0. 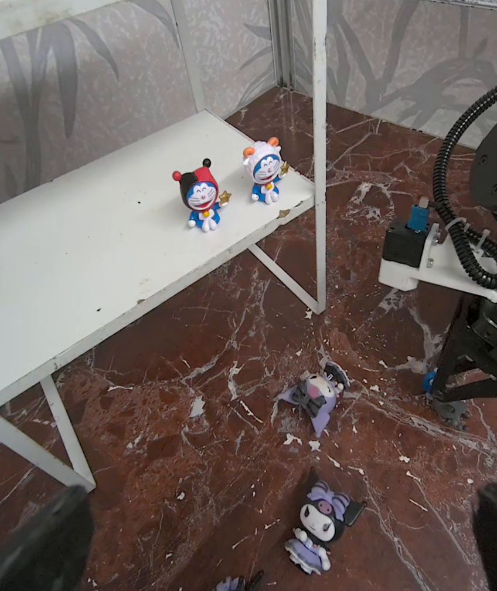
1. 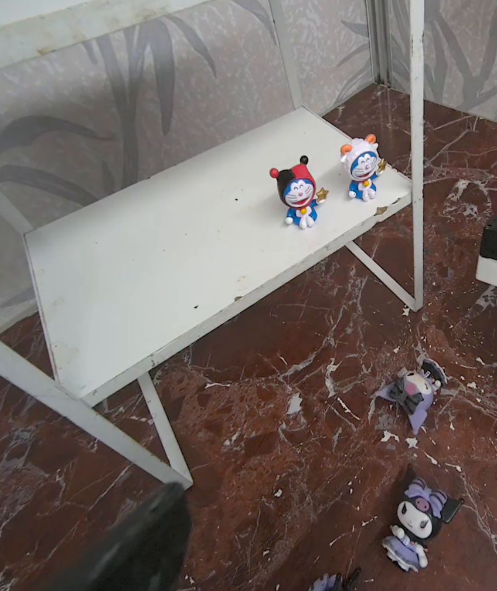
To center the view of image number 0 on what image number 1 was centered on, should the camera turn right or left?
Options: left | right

left

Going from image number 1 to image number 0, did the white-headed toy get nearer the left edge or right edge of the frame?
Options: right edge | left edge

left edge

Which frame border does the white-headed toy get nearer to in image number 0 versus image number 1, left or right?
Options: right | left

left

